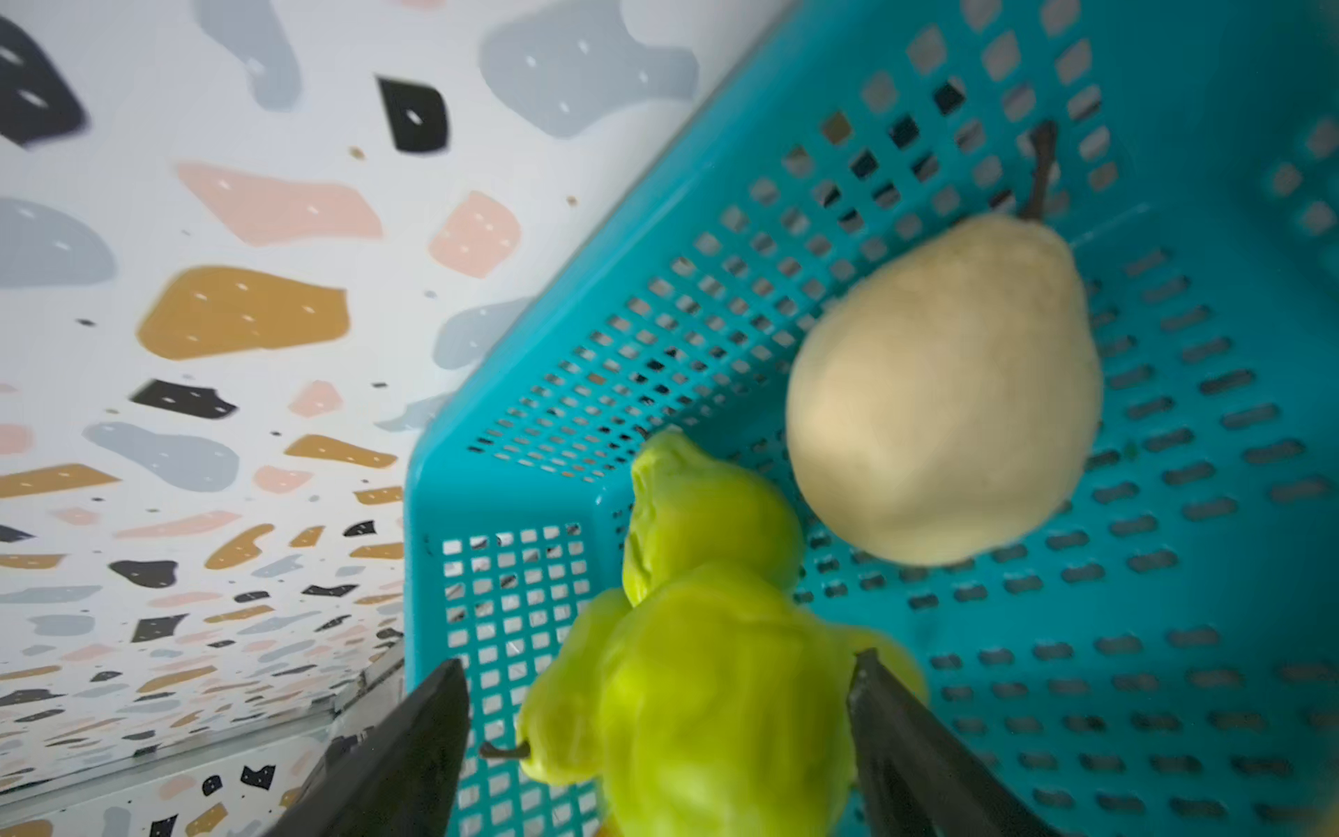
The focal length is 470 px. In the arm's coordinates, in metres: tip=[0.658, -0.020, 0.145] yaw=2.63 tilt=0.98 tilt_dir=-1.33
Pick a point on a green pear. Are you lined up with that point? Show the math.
Green pear: at (711, 695)
Going straight down, the gripper lands at: (778, 643)
Error right in the picture ≈ -0.012 m
Error up in the picture ≈ -0.011 m
Picture right, in the arm's axes = (cos(yaw), sin(yaw)) = (cos(2.63), sin(2.63)) = (-0.872, 0.490)
Picture up, in the arm's axes = (-sin(yaw), cos(yaw)) = (-0.490, -0.872)
Move = error right × picture right + error up × picture up = -0.012 × (-0.872, 0.490) + (-0.011) × (-0.490, -0.872) = (0.016, 0.004) m
Target = tip + move = (0.658, -0.020) + (0.016, 0.004) = (0.674, -0.016) m
Distance to move = √(0.016² + 0.004²) = 0.016 m
Lined up (within 0.02 m)? 0.016 < 0.02, so yes
